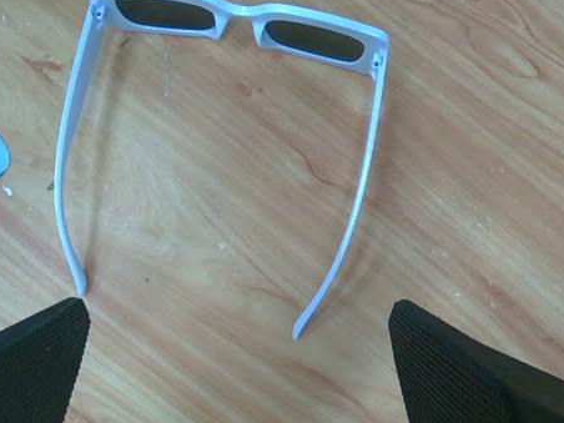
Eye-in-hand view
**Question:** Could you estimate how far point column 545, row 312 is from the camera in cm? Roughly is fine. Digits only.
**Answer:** 28

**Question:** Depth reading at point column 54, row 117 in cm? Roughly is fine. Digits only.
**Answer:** 29

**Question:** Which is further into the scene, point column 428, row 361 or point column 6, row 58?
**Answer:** point column 6, row 58

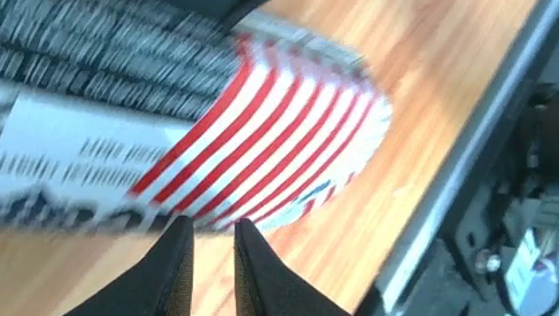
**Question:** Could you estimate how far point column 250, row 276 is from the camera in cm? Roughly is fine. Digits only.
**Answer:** 10

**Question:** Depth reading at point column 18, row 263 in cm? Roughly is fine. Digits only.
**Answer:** 15

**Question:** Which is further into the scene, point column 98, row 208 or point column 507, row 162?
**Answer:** point column 507, row 162

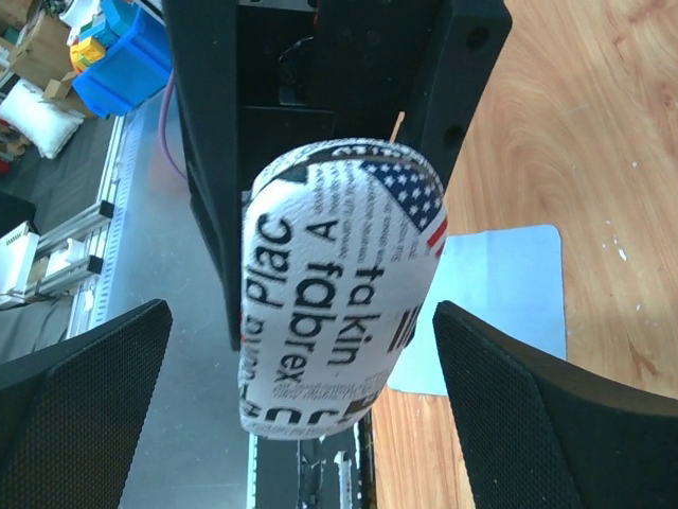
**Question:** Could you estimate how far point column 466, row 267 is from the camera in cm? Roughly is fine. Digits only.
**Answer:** 39

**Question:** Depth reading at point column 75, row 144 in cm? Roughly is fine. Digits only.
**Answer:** 324

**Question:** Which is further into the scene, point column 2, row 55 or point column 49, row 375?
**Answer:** point column 2, row 55

